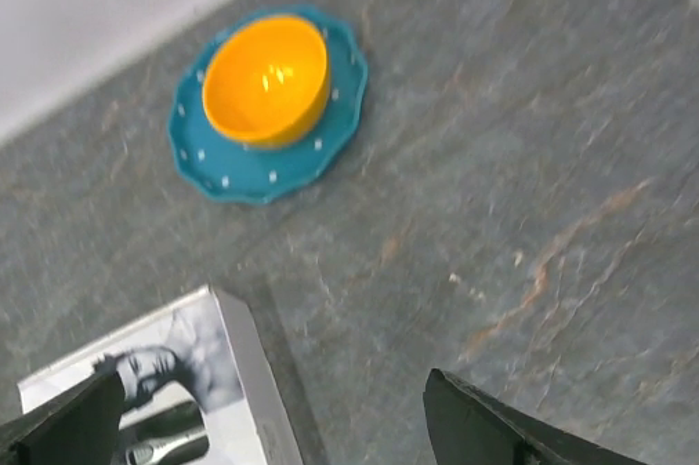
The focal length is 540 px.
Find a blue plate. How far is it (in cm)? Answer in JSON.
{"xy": [234, 173], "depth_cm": 50.1}
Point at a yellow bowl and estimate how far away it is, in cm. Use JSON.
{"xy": [268, 79], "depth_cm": 47.2}
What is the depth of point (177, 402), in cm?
40.8
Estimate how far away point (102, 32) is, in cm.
59.3
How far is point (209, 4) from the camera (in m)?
0.578
